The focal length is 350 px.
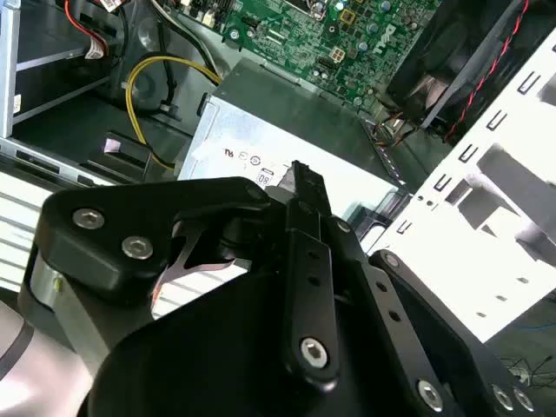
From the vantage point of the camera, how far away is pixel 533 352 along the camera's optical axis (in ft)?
6.005

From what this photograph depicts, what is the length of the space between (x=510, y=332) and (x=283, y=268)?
2131mm

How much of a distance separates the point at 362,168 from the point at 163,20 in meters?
0.225

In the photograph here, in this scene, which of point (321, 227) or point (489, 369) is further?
point (321, 227)

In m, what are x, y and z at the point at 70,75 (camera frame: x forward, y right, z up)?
(0.267, -0.161, 0.102)

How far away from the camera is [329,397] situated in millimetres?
65

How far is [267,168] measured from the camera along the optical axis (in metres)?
0.223

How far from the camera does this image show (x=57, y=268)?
74mm

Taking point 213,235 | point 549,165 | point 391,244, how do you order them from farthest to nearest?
point 549,165 > point 391,244 > point 213,235

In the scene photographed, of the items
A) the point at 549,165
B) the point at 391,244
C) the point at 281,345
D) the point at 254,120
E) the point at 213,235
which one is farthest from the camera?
the point at 549,165

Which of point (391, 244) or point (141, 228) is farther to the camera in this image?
point (391, 244)

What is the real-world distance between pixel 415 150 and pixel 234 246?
20.4 centimetres

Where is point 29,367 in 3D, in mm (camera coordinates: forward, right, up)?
(377, -274, -179)

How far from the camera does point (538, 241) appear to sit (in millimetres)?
423

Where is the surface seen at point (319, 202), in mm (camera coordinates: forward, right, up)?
(136, 17, 1)

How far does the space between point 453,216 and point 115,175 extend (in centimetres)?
37.4

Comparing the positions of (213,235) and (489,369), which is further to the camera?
(213,235)

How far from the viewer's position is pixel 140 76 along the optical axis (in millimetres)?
343

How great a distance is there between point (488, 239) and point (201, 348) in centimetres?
46.6

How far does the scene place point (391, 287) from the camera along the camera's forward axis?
9.7 centimetres

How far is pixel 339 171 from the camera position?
0.222 metres

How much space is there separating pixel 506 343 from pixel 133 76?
85.74 inches

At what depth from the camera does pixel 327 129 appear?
260mm
